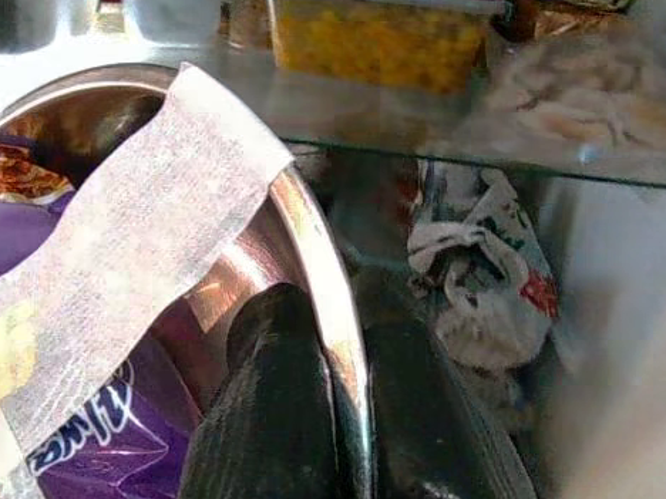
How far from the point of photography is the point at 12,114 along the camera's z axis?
138mm

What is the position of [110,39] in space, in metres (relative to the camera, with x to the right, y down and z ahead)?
(-0.164, -0.155, 0.413)

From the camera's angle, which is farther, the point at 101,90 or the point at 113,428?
the point at 101,90

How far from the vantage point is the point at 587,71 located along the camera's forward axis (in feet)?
1.011

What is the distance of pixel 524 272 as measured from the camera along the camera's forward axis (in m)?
0.371

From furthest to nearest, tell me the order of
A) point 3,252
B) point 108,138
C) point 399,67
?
point 399,67 → point 108,138 → point 3,252

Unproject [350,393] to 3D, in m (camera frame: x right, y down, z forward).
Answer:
(0.002, 0.017, 0.069)

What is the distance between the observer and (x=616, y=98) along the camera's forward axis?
288 mm

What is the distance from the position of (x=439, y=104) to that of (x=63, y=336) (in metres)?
0.323

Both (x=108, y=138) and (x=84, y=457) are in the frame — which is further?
(x=108, y=138)

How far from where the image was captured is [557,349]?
406 mm

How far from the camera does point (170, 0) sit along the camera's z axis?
40.3 cm

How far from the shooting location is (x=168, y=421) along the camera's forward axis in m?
0.097

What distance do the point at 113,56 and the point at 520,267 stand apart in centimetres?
31.9

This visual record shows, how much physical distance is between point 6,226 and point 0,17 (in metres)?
0.267

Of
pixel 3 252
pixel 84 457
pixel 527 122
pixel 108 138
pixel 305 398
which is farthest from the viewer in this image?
pixel 527 122

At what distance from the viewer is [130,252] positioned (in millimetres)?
103

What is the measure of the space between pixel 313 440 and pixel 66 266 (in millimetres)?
71

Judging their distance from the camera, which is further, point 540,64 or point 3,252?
point 540,64

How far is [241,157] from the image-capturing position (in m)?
0.096

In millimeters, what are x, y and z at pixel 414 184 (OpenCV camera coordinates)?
(65, -52, 471)

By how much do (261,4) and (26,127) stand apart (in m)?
0.331

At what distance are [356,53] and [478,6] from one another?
8.1 cm
